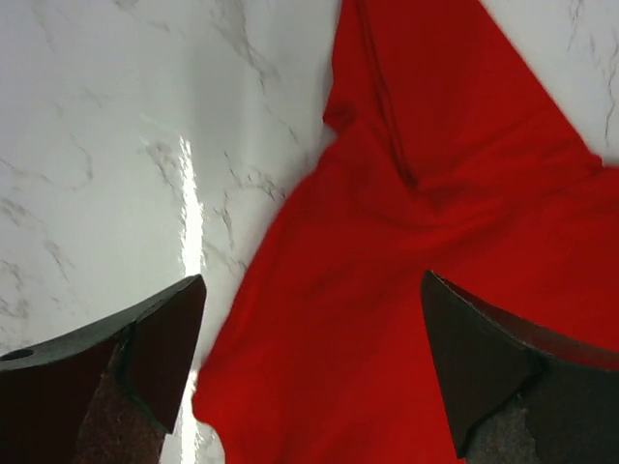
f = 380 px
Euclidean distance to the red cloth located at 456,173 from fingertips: 12.8 cm.
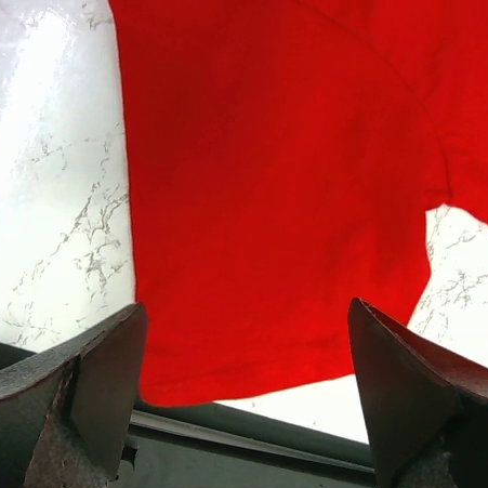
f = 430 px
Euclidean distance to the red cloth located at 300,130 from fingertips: 9.7 cm.
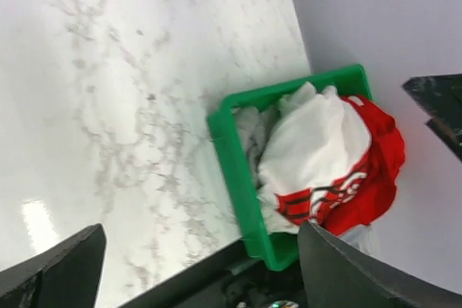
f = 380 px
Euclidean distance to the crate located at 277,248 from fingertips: 42.5 cm.
